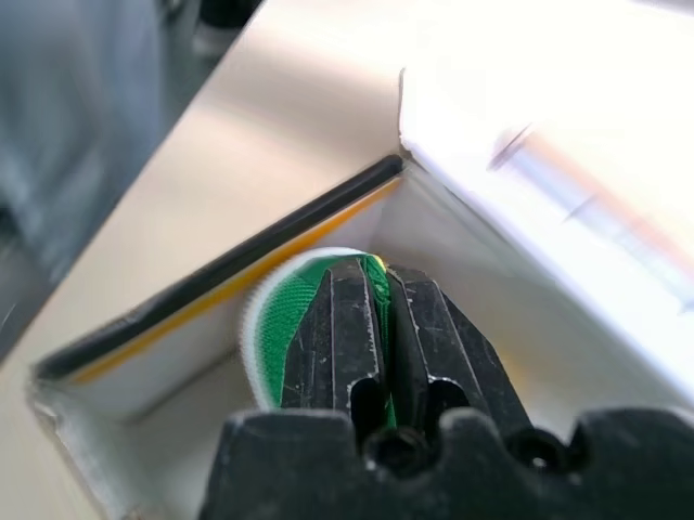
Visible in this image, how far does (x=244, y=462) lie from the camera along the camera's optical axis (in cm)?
5.3

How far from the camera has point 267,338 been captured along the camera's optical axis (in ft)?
0.379

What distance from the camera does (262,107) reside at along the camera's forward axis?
265 millimetres

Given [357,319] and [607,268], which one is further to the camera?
[607,268]

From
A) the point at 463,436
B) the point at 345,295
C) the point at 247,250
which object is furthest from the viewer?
the point at 247,250

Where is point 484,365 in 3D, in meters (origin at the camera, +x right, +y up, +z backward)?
(0.022, -0.016, -0.066)

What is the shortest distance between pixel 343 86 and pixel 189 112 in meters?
0.101

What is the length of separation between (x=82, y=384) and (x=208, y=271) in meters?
0.042

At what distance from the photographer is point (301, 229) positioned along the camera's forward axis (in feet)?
0.430

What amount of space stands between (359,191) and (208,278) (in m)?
0.055

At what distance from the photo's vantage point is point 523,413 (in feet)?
0.200

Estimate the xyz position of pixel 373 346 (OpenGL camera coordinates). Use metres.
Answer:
(0.005, -0.014, -0.067)

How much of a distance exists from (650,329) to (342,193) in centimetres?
11.9

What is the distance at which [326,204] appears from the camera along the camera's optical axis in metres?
0.135

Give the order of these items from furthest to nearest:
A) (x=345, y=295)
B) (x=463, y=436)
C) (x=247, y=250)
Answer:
(x=247, y=250), (x=345, y=295), (x=463, y=436)

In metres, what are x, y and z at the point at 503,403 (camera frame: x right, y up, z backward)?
(0.023, -0.021, -0.061)

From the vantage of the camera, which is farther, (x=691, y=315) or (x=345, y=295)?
(x=691, y=315)

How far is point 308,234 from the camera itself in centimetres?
13.4

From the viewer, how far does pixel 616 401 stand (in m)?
0.158

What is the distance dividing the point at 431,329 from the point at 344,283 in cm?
2.2

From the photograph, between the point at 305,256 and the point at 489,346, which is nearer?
the point at 489,346

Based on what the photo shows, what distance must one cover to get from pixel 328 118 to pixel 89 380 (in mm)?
203

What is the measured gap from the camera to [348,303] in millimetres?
76
